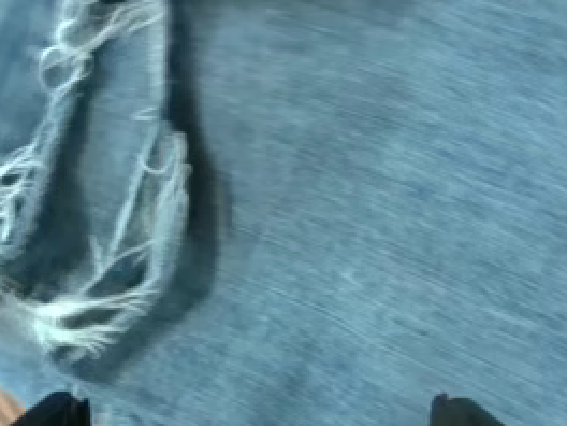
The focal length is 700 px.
distance from camera to pixel (495, 351) ... 0.175 meters
pixel (452, 50) / pixel (495, 351) distance ... 0.076 meters
distance from camera to pixel (452, 50) ... 0.177 meters
lens-to-pixel (91, 388) distance ... 0.197 meters
camera depth of pixel (198, 3) ... 0.199 meters
pixel (480, 78) distance from viewpoint ... 0.175 meters
spatial distance pixel (480, 78) to pixel (522, 424) ... 0.085 meters
distance camera to pixel (522, 424) ... 0.173 meters
